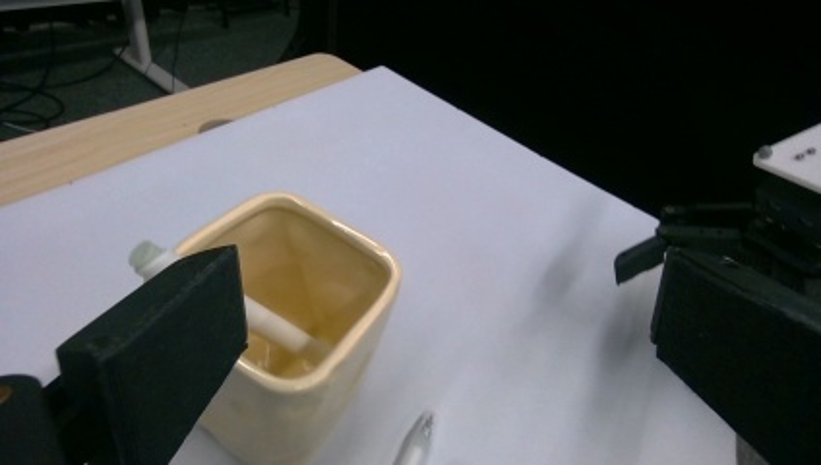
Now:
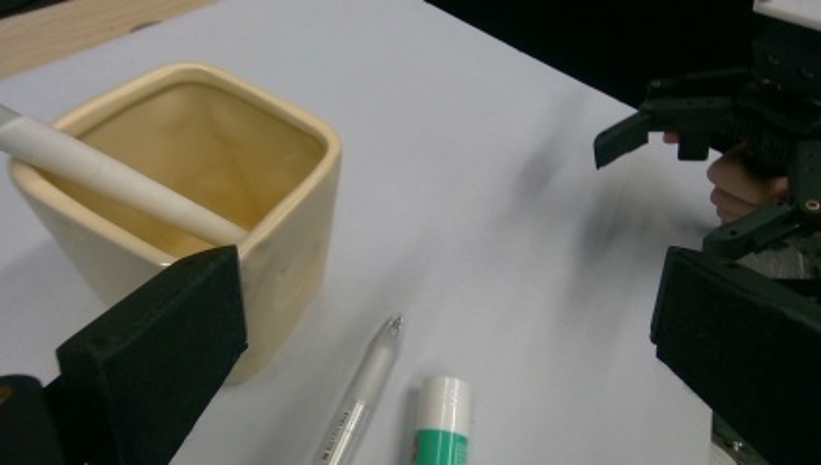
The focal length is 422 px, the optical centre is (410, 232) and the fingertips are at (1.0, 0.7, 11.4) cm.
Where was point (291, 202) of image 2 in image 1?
[363, 323]
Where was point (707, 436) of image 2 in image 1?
out of view
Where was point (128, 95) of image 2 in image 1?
[230, 222]
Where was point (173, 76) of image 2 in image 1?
[264, 204]
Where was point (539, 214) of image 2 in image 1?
[560, 318]
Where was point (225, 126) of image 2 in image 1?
[297, 241]
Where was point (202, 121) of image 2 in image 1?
[277, 235]
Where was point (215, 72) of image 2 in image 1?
[299, 201]
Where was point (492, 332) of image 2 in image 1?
[518, 436]
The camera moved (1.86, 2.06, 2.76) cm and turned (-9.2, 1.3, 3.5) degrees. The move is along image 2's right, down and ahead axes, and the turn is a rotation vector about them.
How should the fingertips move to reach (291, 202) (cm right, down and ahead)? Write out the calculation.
Same point in image 1: (363, 323)
Lens distortion: small
Corrected for the turn = (363, 323) rotated by (9.2, -1.3, -3.5) degrees = (358, 257)
Parallax in x = 358 - 291 = 67 px
Pixels from centre = 358 - 410 = -52 px
Depth = (focal length * move right - pixels from centre * move ahead) / parallax = (422 * 1.86 - (-52) * 2.76) / 67 = (784.92 - (-143.52)) / 67 = 928.44 / 67 = 13.9 cm
Right of the camera = (x - centre x) * depth / focal length = (291 - 410) * 13.9 / 422 = -3.9 cm
Down from the camera = (y - centre y) * depth / focal length = (202 - 232) * 13.9 / 422 = -1.0 cm
From the fingertips = (right, down, depth) - fingertips = (-3.9, -1.0, 13.9) - (1.0, 0.7, 11.4) = (-4.9, -1.7, 2.5) cm
Between the fingers? no
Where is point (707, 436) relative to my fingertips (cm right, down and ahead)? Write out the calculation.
Same point in image 1: out of view, so can't triangulate
Depth ≈ 25.1 cm
Right of the camera ≈ 17.9 cm
Down from the camera ≈ 12.3 cm
From the fingertips = (right, down, depth) - fingertips = (17.9, 12.3, 25.1) - (1.0, 0.7, 11.4) = (16.9, 11.6, 13.7) cm
Between the fingers? no
